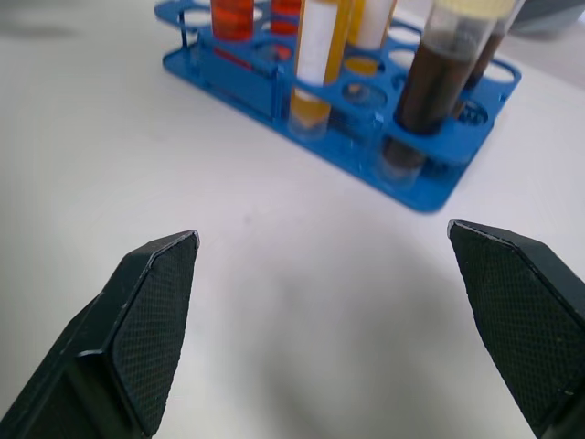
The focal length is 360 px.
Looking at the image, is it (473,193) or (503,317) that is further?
(473,193)

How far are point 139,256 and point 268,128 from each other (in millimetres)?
197

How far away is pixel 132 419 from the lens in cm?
6.3

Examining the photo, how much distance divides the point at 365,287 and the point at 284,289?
0.131ft

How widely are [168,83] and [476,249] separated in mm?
261

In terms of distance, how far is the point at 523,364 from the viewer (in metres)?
0.070

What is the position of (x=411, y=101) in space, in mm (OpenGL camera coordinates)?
(64, 60, -185)

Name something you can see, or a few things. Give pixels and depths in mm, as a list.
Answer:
- rack (430, 151): 189 mm

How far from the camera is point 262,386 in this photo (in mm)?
148

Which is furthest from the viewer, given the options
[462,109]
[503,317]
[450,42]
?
[462,109]

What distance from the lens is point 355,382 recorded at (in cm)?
15.0

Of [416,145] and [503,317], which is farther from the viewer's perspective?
[416,145]

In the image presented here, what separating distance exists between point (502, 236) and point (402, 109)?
0.128 meters

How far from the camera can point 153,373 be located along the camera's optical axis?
69 mm

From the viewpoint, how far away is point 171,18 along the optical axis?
10.01 inches

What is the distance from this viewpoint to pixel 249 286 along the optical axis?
175 mm

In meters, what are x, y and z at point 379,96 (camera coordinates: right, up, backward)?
(0.058, 0.077, -0.226)

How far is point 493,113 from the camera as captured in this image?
22.0cm
